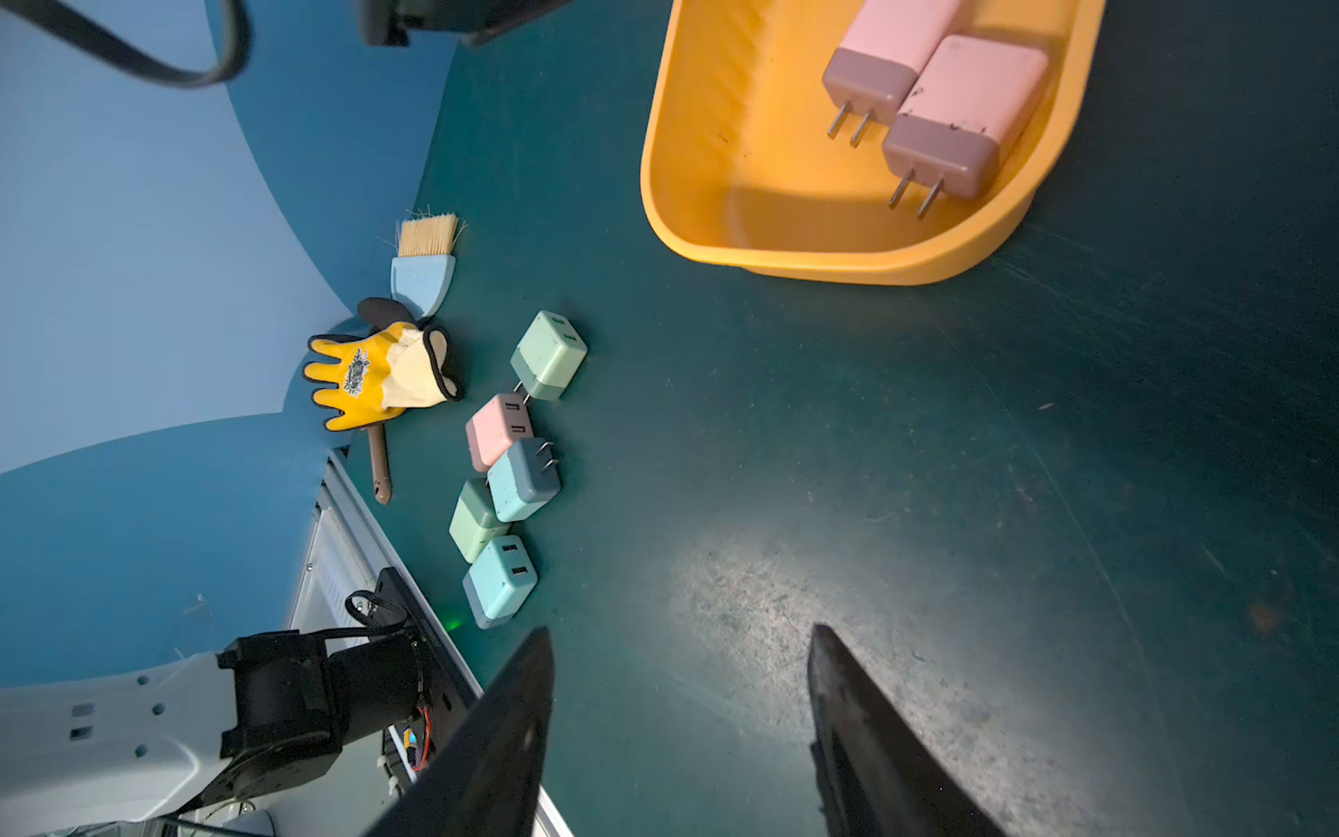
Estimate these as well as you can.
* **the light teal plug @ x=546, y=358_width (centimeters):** 4.5
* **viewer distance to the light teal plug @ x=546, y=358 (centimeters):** 31.7
